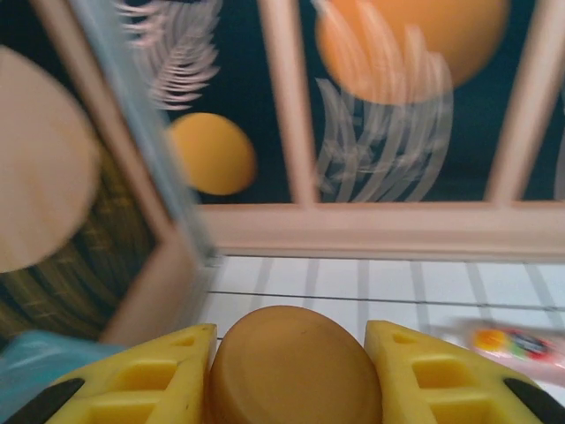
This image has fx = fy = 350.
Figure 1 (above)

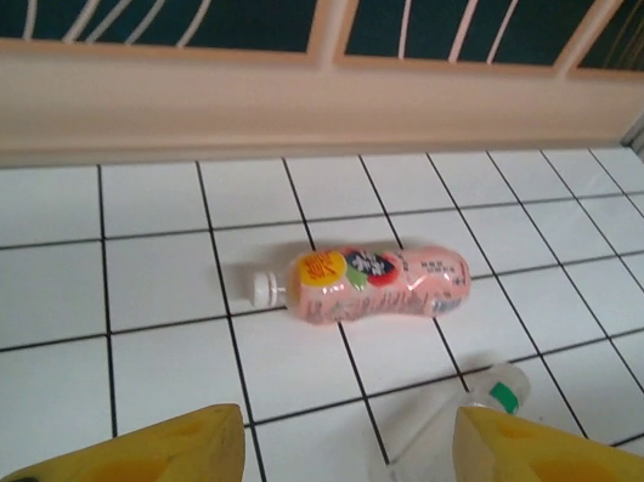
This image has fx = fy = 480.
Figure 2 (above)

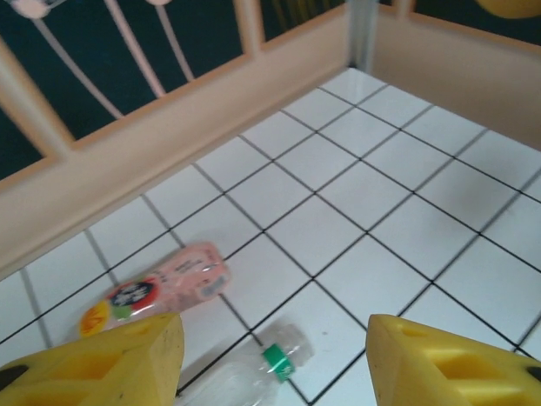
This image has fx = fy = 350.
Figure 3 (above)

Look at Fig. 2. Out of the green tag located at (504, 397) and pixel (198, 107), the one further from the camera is pixel (198, 107).
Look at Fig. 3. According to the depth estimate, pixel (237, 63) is 59.0 centimetres from the camera.
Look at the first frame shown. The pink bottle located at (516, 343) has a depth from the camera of 46.8 centimetres.
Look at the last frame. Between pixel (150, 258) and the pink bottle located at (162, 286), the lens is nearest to the pink bottle located at (162, 286).
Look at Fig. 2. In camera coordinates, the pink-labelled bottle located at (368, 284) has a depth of 41.6 centimetres.
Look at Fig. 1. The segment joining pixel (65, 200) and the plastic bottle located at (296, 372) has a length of 49.4 centimetres.
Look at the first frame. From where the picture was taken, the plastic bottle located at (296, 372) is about 7.7 centimetres away.
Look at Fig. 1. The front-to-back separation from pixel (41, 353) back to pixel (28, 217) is 9.8 centimetres.
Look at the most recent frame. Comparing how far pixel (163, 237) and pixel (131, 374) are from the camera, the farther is pixel (163, 237).
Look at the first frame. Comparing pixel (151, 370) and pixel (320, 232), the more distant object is pixel (320, 232).
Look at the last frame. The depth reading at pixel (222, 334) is 40.0 centimetres.
